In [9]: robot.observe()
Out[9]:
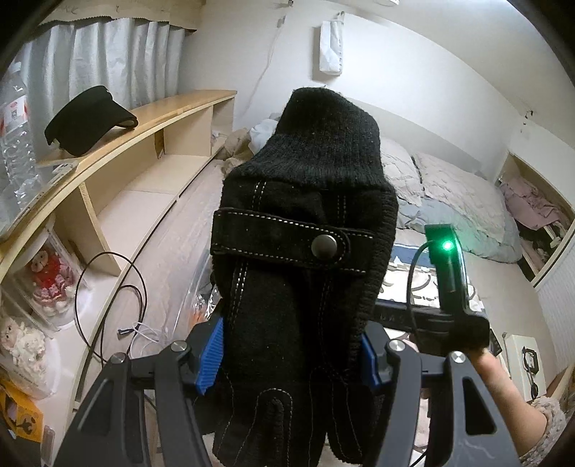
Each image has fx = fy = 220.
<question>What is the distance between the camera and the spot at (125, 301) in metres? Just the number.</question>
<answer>0.382</answer>
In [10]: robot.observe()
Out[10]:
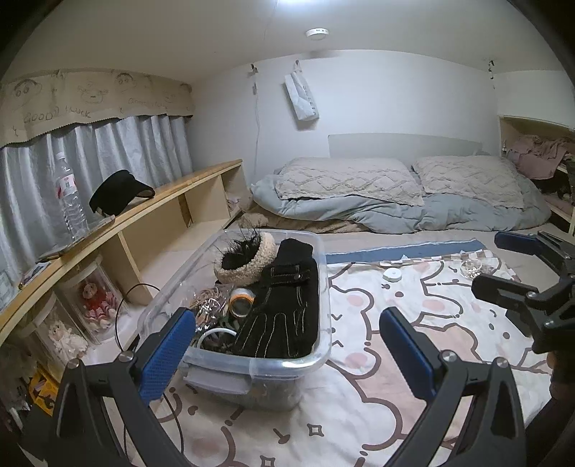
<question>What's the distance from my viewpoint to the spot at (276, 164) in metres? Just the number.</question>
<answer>1.303</answer>
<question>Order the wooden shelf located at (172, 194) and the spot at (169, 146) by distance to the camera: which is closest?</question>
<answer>wooden shelf located at (172, 194)</answer>
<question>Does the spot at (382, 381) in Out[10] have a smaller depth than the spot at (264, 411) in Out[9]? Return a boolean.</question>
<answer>false</answer>
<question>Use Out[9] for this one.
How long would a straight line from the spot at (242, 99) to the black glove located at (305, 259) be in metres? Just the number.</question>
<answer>1.106</answer>
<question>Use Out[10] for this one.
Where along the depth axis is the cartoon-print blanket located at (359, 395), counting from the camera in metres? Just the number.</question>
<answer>0.296</answer>
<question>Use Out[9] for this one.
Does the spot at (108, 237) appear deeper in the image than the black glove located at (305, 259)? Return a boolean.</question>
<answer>true</answer>
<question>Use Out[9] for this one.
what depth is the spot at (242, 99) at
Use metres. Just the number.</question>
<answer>0.901</answer>
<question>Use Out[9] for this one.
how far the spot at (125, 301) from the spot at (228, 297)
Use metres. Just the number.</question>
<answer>0.439</answer>
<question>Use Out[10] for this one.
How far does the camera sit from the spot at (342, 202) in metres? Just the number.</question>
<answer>0.893</answer>
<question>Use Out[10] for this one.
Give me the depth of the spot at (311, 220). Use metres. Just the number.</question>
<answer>0.937</answer>
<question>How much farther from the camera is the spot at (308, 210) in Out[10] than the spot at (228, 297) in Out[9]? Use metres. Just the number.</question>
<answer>0.817</answer>
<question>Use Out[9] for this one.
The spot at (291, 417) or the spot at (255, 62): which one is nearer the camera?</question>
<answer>spot at (291, 417)</answer>
